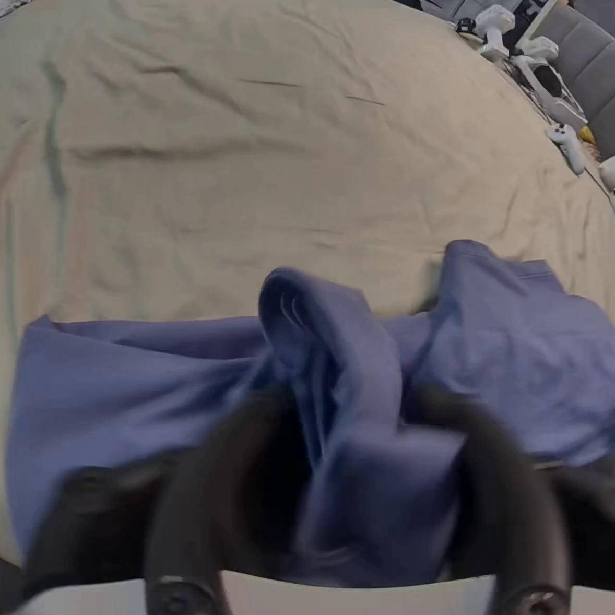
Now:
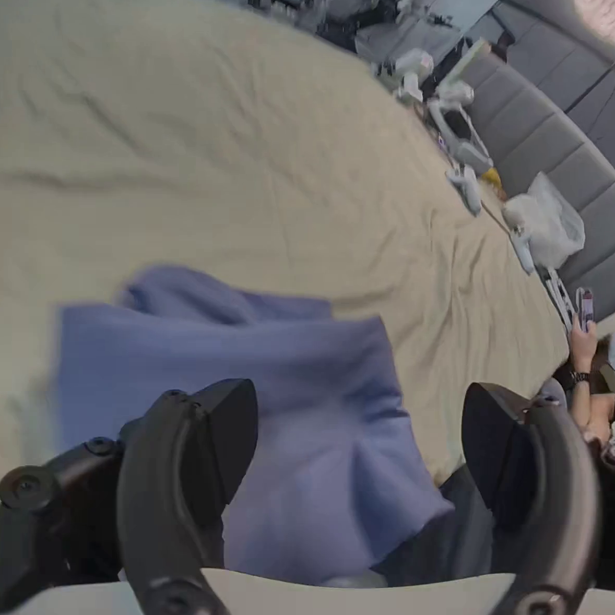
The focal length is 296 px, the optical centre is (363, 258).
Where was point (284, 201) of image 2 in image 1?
[412, 161]
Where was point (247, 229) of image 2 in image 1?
[383, 192]
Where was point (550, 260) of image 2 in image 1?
out of view
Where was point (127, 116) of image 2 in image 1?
[225, 81]
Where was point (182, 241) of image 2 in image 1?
[318, 207]
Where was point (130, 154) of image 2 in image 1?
[240, 119]
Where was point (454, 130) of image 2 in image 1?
[546, 86]
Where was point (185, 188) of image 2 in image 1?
[309, 150]
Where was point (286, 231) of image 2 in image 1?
[421, 193]
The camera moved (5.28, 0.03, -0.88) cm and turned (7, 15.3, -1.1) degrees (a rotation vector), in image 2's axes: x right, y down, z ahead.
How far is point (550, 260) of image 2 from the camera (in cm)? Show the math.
Match in image 1: out of view, so can't triangulate
Depth by eye: about 73.9 cm
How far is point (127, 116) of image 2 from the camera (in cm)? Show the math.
Match in image 1: (225, 81)
Lens distortion: too large to triangulate
Depth by eye: about 20.9 cm
